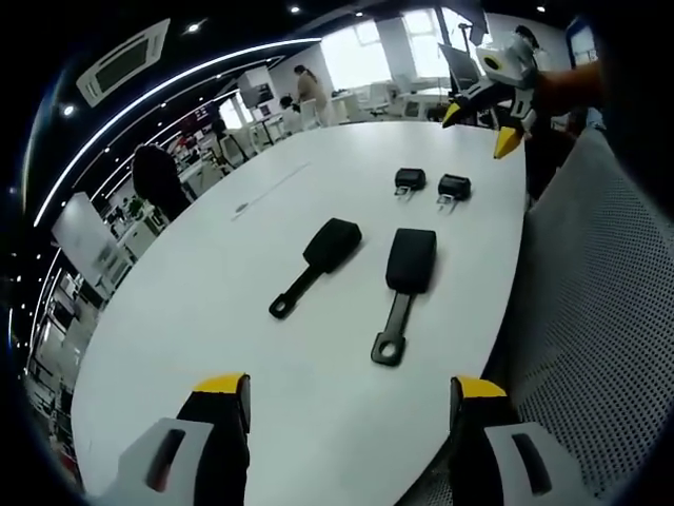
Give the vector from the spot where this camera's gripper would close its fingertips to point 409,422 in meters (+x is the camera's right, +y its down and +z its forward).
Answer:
(0.048, 0.070, 0.038)

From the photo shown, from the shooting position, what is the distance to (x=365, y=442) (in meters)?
0.150

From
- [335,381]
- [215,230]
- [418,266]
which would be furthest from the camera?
[215,230]

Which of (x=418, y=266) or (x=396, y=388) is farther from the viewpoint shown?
(x=418, y=266)

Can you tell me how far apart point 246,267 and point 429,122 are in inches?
29.67

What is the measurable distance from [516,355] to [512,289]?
7.7 cm

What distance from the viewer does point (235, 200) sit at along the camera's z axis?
56.3 cm

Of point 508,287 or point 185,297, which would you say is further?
point 185,297

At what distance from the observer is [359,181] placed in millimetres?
425

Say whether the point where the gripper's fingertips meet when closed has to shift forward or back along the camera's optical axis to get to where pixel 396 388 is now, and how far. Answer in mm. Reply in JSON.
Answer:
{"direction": "forward", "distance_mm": 61}

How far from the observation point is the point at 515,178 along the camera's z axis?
322 millimetres

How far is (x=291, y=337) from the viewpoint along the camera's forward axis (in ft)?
0.781

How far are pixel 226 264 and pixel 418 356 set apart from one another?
34.7cm

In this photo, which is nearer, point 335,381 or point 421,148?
point 335,381

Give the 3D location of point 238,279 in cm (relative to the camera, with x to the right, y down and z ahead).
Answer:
(-17.4, 1.6, 32.7)

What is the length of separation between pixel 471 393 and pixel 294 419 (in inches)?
6.61

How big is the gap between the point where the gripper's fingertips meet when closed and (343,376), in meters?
0.091

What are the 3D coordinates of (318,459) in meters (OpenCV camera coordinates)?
(-0.026, 0.169, 0.147)

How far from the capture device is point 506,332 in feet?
0.614

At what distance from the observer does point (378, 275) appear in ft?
0.858

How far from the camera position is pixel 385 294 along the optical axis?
242mm

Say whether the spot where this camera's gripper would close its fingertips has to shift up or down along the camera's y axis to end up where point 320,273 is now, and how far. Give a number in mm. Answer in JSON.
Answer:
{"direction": "up", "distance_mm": 54}

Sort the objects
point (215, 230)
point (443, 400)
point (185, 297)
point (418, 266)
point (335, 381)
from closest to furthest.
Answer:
point (443, 400) < point (335, 381) < point (418, 266) < point (185, 297) < point (215, 230)

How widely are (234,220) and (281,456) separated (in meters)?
0.482

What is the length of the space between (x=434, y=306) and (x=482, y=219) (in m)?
0.162

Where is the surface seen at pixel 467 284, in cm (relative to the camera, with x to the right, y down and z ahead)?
(13.1, 1.6, 22.2)

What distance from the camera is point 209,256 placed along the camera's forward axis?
0.404 meters
